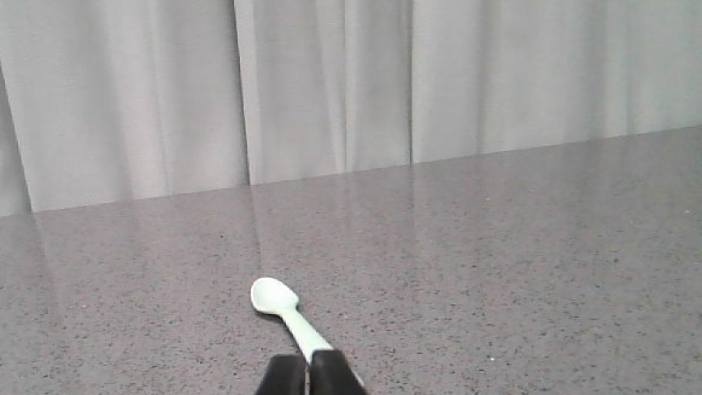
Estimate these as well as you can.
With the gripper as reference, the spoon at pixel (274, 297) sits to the left.
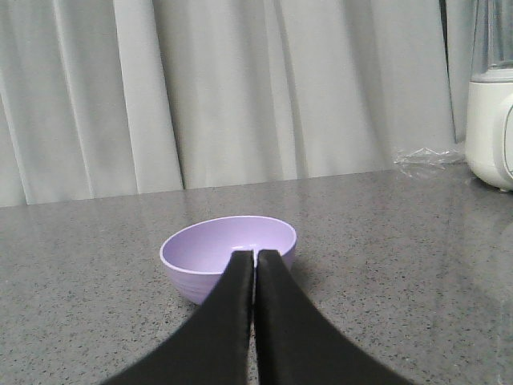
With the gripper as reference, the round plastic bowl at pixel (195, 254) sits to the left.
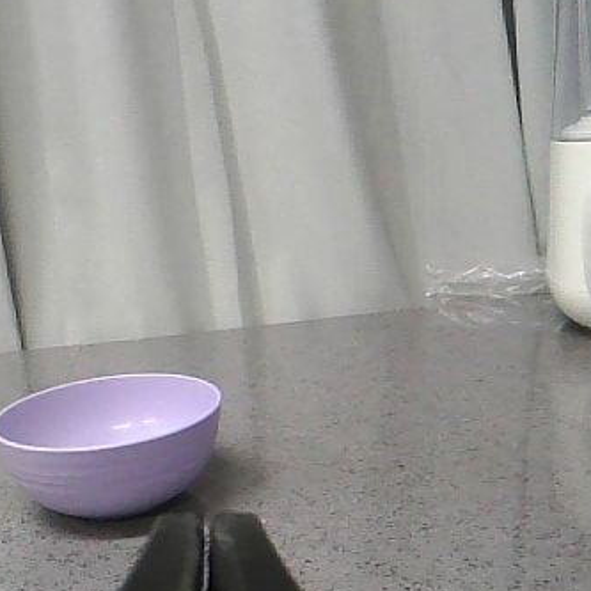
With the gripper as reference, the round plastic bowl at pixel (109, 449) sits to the left.
